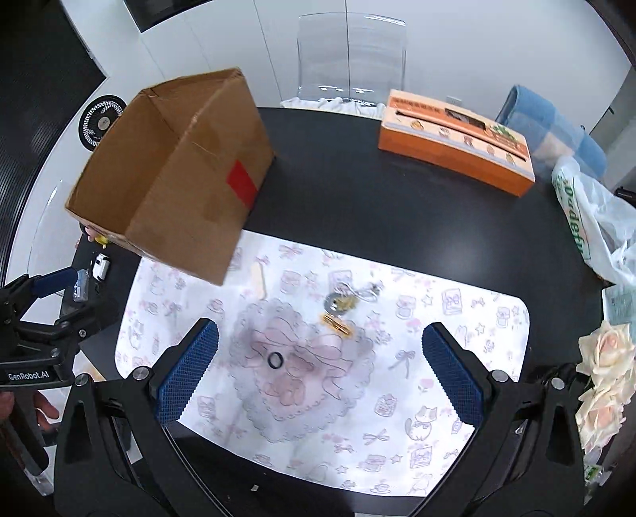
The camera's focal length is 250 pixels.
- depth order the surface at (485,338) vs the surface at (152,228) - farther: the surface at (485,338)
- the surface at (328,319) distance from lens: 362 millimeters
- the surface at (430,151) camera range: 407 millimeters
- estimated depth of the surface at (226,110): 281 millimeters
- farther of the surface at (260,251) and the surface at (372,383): the surface at (260,251)
